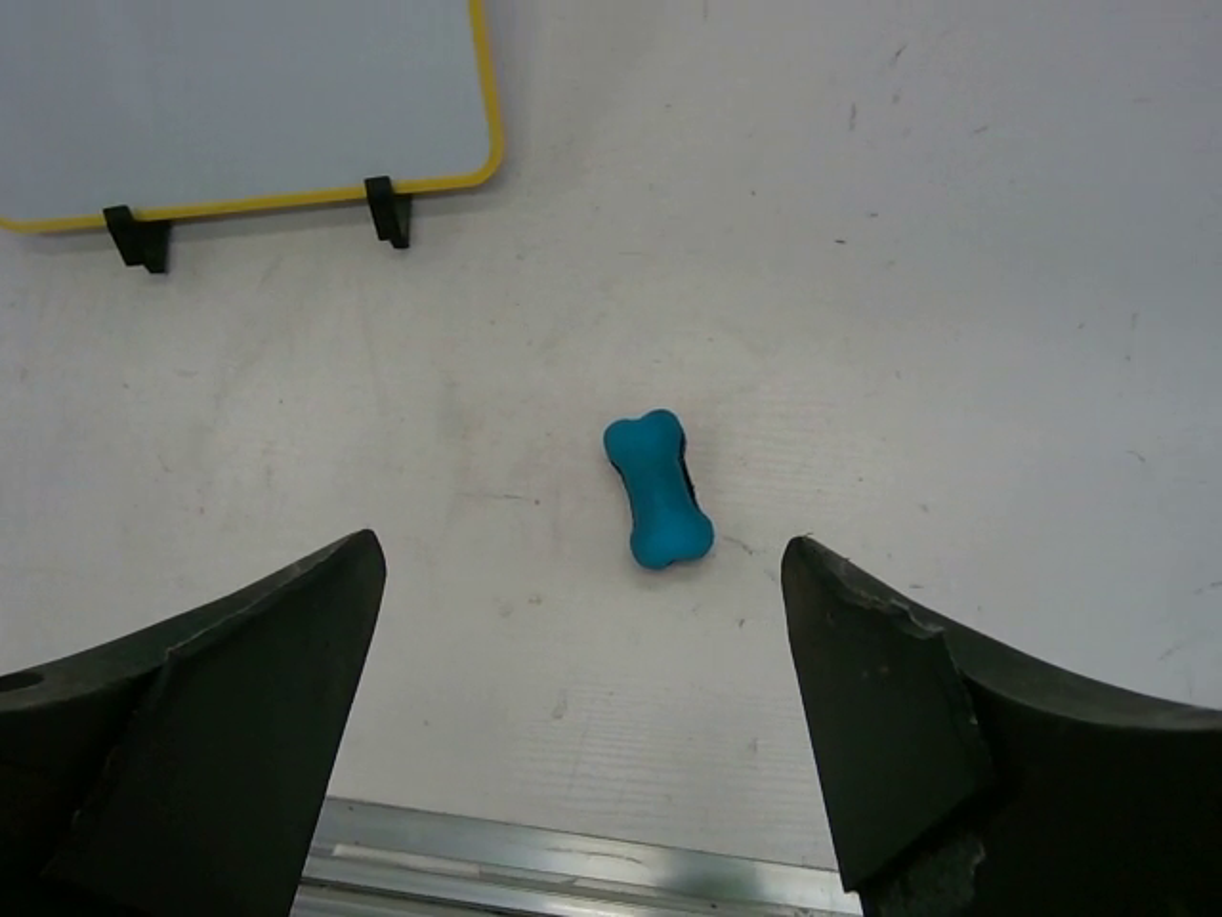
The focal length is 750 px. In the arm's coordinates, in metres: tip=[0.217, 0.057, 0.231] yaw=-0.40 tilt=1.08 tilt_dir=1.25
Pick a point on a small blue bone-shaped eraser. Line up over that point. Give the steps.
Small blue bone-shaped eraser: at (673, 530)
Where the gripper would land: (663, 587)
Gap right in the image ≈ 0.007 m
Gap up in the image ≈ 0.026 m
Image right, in the arm's axes = (cos(yaw), sin(yaw)) = (cos(-0.40), sin(-0.40)) = (0.921, -0.389)
Image up, in the arm's axes = (-sin(yaw), cos(yaw)) = (0.389, 0.921)
Move = gap right · image right + gap up · image up = 0.007 · (0.921, -0.389) + 0.026 · (0.389, 0.921) = (0.017, 0.021) m
New position = tip + move = (0.217, 0.057) + (0.017, 0.021) = (0.234, 0.078) m
Length of the move = √(0.017² + 0.021²) = 0.027 m
Lined up to begin with (within 0.02 m)? 0.027 ≥ 0.02, so no
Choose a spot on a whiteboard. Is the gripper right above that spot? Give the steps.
Whiteboard: at (172, 109)
Where the gripper would land: (663, 587)
Gap right in the image ≈ -0.245 m
Gap up in the image ≈ 0.238 m
Image right, in the arm's axes = (cos(yaw), sin(yaw)) = (cos(-0.40), sin(-0.40)) = (0.921, -0.389)
Image up, in the arm's axes = (-sin(yaw), cos(yaw)) = (0.389, 0.921)
Move = gap right · image right + gap up · image up = -0.245 · (0.921, -0.389) + 0.238 · (0.389, 0.921) = (-0.133, 0.315) m
New position = tip + move = (0.217, 0.057) + (-0.133, 0.315) = (0.084, 0.372) m
Length of the move = √((-0.133)² + 0.315²) = 0.342 m
Lined up (within 0.02 m)? 0.342 ≥ 0.02, so no
